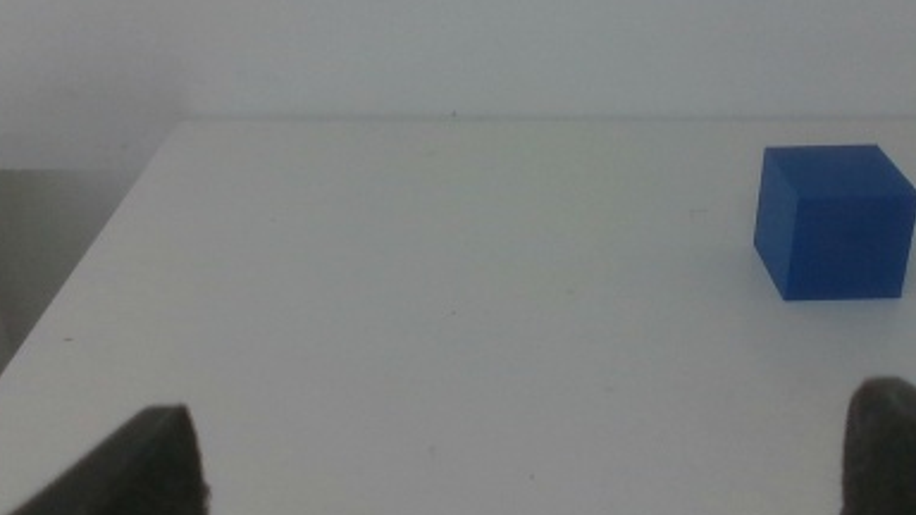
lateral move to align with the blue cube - 13.6 cm to the right.
